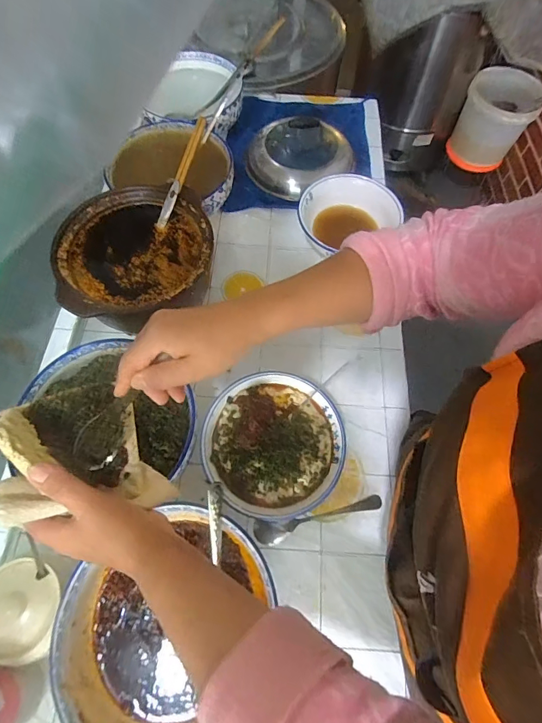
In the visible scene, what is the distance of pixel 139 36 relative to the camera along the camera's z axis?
1.196 metres

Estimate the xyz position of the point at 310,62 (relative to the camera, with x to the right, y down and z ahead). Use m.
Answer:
(0.112, -0.835, 1.045)

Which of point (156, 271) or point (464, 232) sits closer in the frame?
point (464, 232)

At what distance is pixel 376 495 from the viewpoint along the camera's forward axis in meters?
0.609

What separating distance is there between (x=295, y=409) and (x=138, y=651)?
0.323m

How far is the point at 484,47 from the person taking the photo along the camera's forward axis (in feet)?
3.931

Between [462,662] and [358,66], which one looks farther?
[358,66]

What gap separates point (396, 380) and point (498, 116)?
1.293 m

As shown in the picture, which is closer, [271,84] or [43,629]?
[43,629]

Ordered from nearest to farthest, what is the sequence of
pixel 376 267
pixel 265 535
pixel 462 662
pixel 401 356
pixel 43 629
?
pixel 462 662 < pixel 376 267 < pixel 43 629 < pixel 265 535 < pixel 401 356

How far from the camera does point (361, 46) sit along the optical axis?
1.243m

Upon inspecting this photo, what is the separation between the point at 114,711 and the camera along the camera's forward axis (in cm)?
48.2

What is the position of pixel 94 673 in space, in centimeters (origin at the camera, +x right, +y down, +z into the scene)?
(-19.0, 32.9, 49.4)

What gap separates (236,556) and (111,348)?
1.042 feet

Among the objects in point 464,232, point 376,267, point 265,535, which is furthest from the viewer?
point 265,535

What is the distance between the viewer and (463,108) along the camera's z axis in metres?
1.373

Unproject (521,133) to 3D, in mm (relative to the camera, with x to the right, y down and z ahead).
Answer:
(898, -822, 1374)

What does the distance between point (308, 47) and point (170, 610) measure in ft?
4.119

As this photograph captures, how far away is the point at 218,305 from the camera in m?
0.363

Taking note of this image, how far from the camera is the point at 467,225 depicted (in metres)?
0.343

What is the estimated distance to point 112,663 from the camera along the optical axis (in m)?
0.505

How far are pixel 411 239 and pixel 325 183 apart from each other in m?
0.394

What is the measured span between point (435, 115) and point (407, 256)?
1.446m
